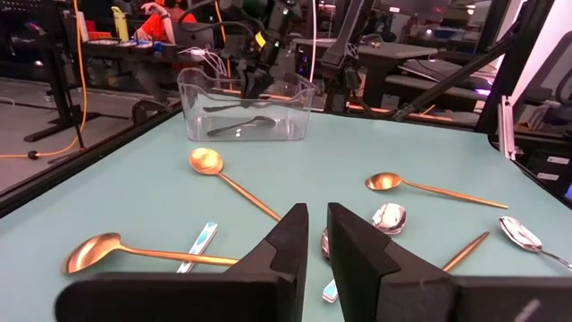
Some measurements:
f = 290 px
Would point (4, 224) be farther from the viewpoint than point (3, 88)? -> No
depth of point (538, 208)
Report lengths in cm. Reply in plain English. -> The camera is 45.6 centimeters from point (538, 208).
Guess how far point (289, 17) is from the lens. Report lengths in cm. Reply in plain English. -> Maybe 53.8 centimeters.
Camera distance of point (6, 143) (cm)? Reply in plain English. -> 239.3 centimeters, roughly.
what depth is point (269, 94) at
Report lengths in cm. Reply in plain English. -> About 61.0 centimeters.
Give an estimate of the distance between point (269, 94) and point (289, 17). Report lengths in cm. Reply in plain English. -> approx 15.2 centimeters
